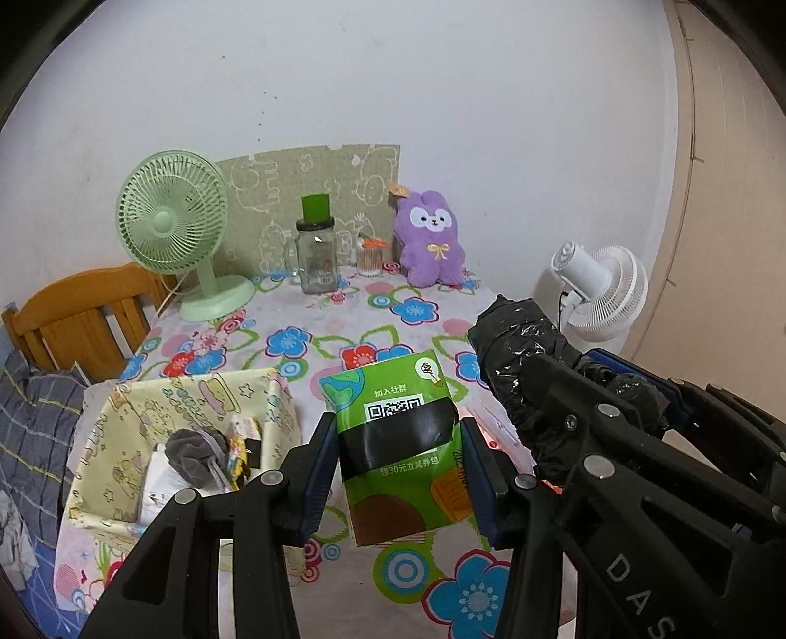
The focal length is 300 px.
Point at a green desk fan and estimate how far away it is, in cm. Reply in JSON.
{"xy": [173, 205], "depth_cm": 32.6}
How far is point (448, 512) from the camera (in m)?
0.100
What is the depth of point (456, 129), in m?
0.550
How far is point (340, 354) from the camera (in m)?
0.422
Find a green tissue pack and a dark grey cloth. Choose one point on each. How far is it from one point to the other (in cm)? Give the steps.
Green tissue pack: at (397, 495), depth ≈ 9.9 cm
Dark grey cloth: at (189, 453), depth ≈ 19.6 cm
Gap across the image ≈ 17.6 cm
Depth gap = 19.6 − 9.9 = 9.7 cm
Distance = √(gap across the image² + depth gap²) = √(17.6² + 9.7²) = 20.1 cm
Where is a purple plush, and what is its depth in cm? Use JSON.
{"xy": [427, 227], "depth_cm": 57.5}
